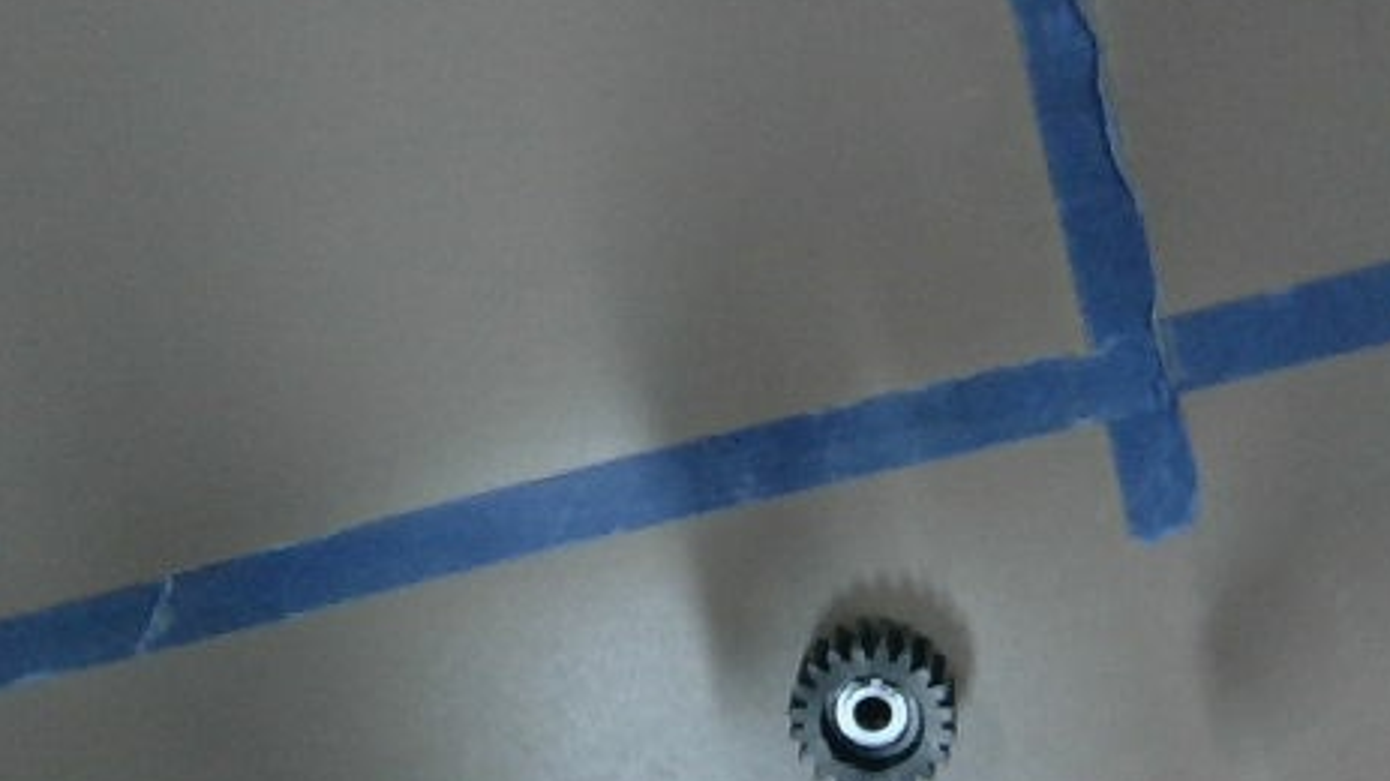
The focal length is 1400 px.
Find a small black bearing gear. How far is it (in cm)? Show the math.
Pixel: (875, 725)
Endpoints: (791, 708), (953, 708)
Span in pixels = 953 − 791 = 162 px
Physical span ≈ 2.2 cm
Distance = focal length × physical span ÷ span in pixels = 1400 × 2.2 ÷ 162 = 19.0 cm
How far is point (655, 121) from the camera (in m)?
0.180
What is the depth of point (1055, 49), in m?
0.173
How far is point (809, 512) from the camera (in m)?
0.187
